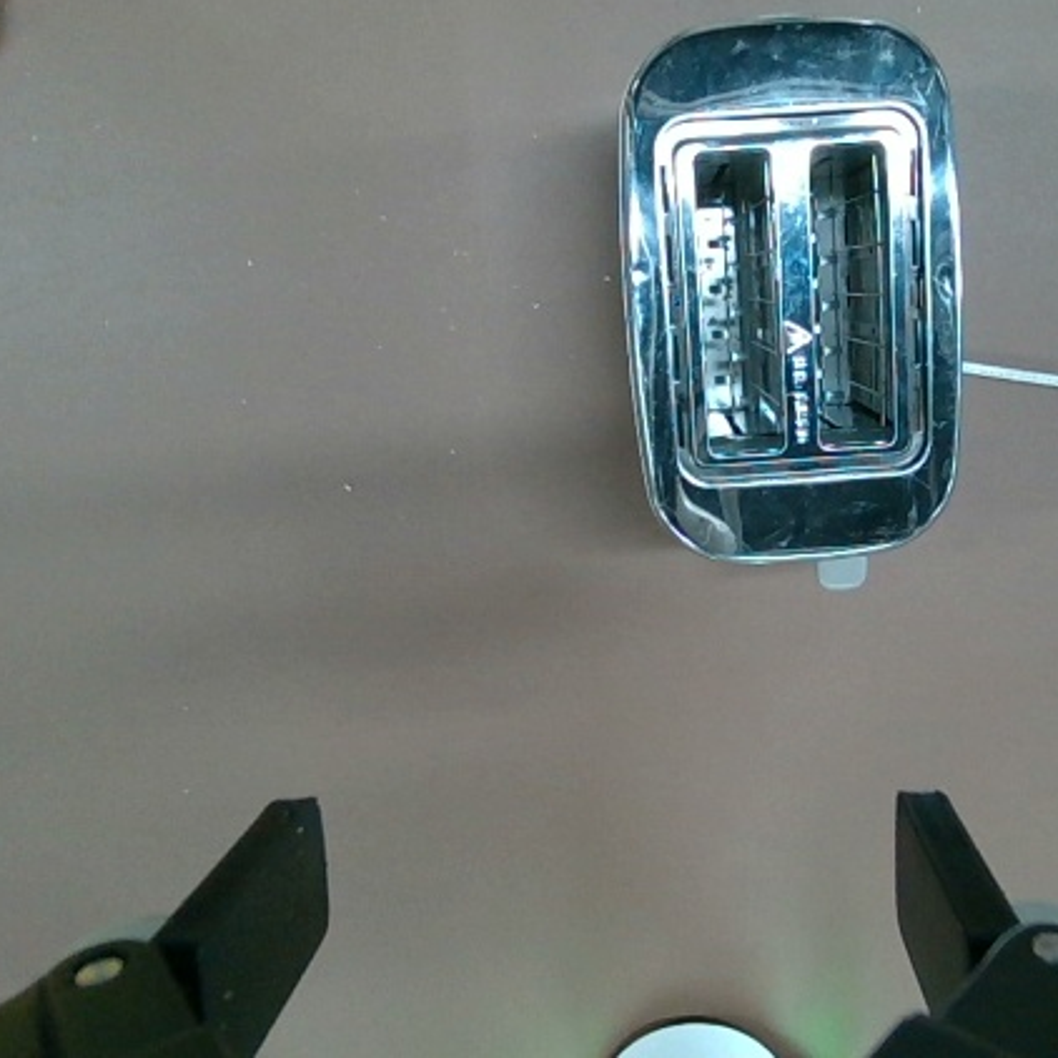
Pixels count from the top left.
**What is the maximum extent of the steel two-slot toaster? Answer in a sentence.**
The real-world length of the steel two-slot toaster comes to approximately 24 cm.

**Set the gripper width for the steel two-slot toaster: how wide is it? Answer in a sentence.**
Width-wise, the steel two-slot toaster comes in at 15 cm.

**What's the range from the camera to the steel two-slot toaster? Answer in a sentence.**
Seen from the camera, the steel two-slot toaster lies at a depth of 44 cm.

